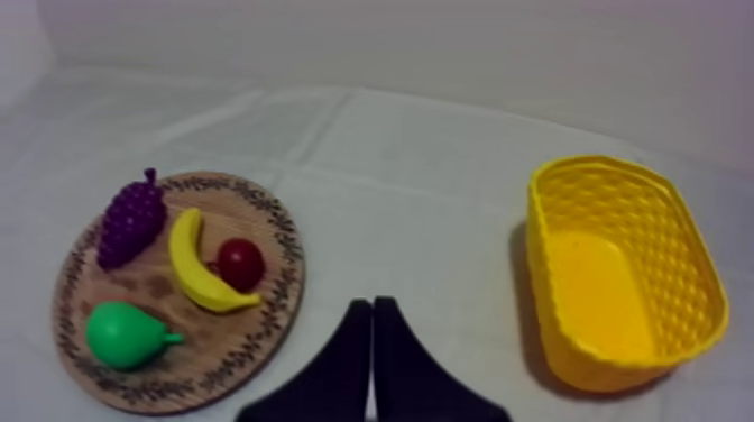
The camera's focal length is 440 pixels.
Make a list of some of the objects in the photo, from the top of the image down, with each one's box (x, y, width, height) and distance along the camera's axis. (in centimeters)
1. yellow plastic basket: [527, 156, 201, 236]; 42.8 cm
2. purple toy grapes: [98, 168, 69, 104]; 43.6 cm
3. round wooden plate: [53, 172, 251, 242]; 37.1 cm
4. yellow toy banana: [169, 208, 92, 104]; 39.1 cm
5. red toy cherry: [217, 238, 49, 55]; 40.3 cm
6. green toy pear: [86, 302, 97, 68]; 33.3 cm

